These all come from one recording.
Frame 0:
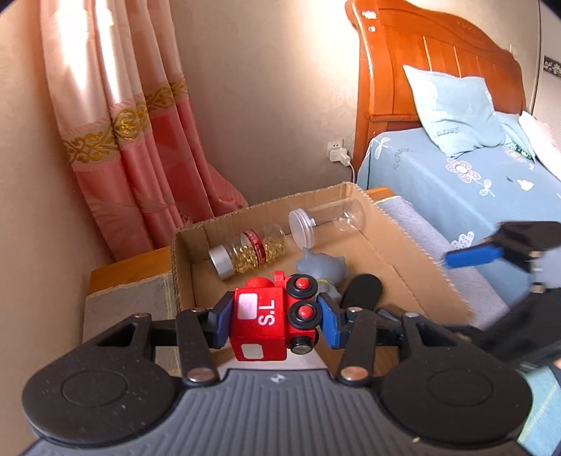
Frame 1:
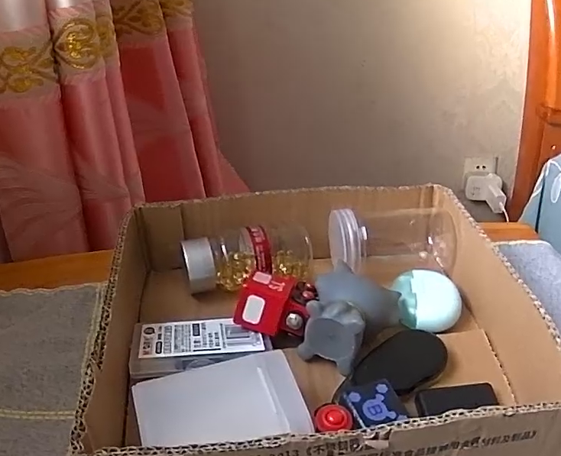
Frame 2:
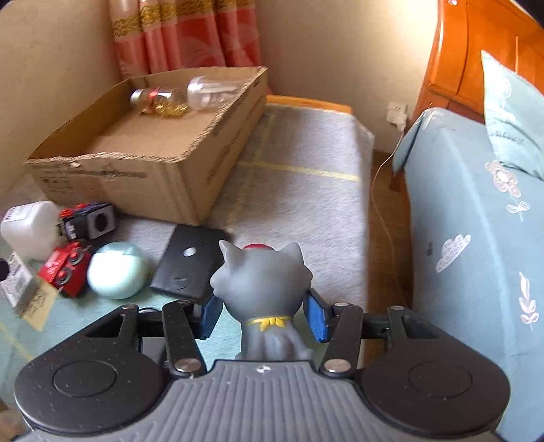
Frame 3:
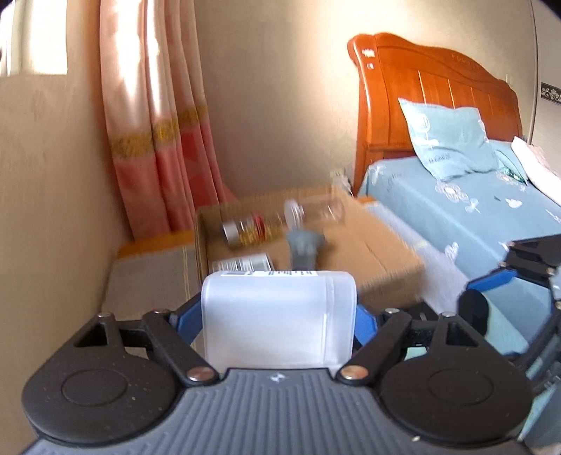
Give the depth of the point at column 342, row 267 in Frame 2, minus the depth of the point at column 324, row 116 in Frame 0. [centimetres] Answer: -85
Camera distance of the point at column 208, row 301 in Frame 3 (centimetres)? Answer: 12
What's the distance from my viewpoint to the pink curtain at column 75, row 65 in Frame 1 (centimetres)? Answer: 51
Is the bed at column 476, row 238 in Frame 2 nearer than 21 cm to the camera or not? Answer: nope
